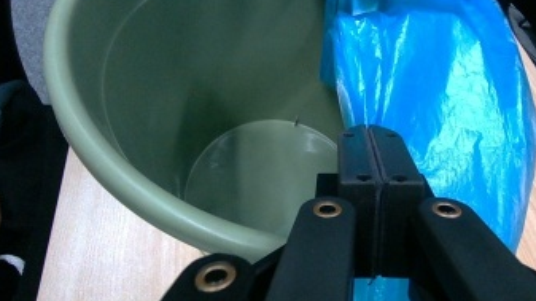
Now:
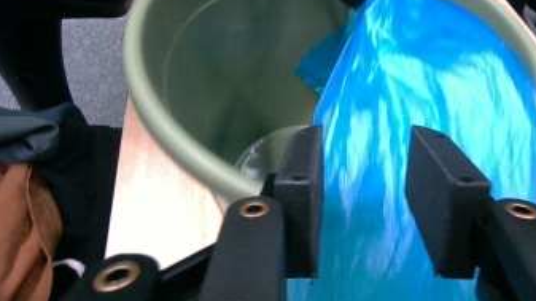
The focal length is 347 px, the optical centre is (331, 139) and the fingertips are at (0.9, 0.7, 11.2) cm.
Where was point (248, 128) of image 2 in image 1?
[211, 122]
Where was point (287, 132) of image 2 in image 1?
[253, 128]
